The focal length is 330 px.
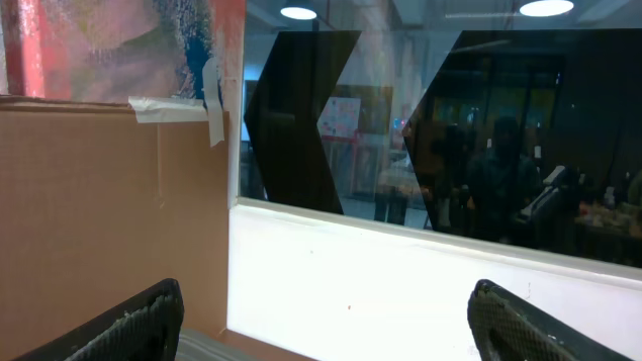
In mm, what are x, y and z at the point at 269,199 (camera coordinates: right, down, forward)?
(-133, 50, 850)

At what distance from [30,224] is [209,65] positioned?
0.453 m

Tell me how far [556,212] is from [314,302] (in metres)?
0.564

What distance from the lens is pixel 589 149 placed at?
1.994 feet

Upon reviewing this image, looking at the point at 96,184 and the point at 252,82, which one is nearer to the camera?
the point at 96,184

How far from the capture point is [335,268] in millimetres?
780

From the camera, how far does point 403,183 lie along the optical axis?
732 millimetres

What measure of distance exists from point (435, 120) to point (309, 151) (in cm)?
29.3

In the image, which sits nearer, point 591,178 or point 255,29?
point 591,178

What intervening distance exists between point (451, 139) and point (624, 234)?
0.361 metres

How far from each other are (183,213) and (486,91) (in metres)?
0.677

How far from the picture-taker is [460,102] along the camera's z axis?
671mm

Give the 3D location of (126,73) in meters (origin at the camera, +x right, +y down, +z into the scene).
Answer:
(-0.330, -0.182, 0.557)

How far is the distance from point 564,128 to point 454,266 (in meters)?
0.343

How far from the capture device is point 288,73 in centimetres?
78.8

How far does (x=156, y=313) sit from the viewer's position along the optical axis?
0.281ft

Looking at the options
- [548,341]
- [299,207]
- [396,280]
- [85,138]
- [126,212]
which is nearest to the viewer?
[548,341]

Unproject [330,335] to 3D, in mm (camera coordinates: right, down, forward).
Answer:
(23, 384, 811)

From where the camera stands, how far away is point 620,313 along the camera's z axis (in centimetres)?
60.3

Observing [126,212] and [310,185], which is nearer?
[126,212]

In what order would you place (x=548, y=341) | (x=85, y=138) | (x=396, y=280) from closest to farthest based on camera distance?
(x=548, y=341), (x=85, y=138), (x=396, y=280)

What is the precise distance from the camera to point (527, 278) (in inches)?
25.53

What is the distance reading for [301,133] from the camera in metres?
0.796
